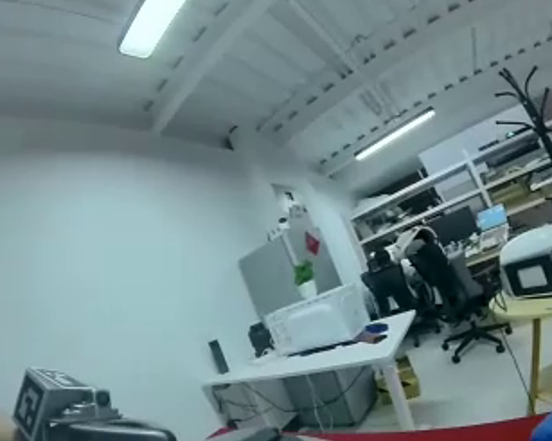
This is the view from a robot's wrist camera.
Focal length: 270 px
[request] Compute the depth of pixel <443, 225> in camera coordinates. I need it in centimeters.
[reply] 308.7 cm
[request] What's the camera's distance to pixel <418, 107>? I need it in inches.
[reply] 151.4 in
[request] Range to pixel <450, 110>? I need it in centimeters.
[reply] 392.6 cm
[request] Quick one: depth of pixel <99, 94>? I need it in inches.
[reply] 73.9 in
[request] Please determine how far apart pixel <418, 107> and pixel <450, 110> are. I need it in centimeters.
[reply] 62.7 cm
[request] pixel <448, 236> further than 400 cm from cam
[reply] Nope
